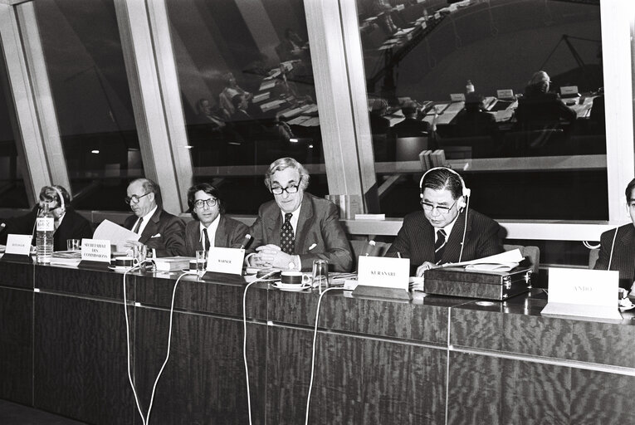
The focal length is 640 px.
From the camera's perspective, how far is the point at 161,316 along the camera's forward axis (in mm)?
2553

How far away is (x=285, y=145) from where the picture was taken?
4609 mm

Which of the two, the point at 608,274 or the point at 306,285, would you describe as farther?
the point at 306,285

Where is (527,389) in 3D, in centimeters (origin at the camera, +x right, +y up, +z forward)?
(57, -48, 174)

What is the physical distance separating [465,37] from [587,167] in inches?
40.7

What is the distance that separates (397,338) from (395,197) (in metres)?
2.29

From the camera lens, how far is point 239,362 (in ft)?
7.54

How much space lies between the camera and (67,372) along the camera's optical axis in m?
2.83

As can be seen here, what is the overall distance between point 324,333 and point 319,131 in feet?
8.08

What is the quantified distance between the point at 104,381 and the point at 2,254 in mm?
1208

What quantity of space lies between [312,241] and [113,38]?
3.22m

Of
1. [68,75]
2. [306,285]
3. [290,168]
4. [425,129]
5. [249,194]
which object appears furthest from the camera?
[68,75]

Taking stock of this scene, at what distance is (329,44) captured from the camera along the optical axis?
4094 millimetres

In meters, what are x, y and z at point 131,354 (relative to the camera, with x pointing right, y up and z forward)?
(-0.76, -0.58, 2.62)

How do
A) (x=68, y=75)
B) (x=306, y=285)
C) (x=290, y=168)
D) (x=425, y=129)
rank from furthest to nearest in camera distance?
1. (x=68, y=75)
2. (x=425, y=129)
3. (x=290, y=168)
4. (x=306, y=285)

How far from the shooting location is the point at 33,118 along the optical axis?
19.9 ft

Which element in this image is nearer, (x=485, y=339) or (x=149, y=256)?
(x=485, y=339)

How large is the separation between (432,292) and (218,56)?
3.37 metres

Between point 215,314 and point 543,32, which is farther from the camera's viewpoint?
point 543,32

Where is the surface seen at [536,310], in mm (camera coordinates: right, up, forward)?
(637, -284, 1855)

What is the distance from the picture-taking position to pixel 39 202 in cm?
490

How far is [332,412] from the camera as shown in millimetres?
2055

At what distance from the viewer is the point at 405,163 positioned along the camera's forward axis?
4117 mm
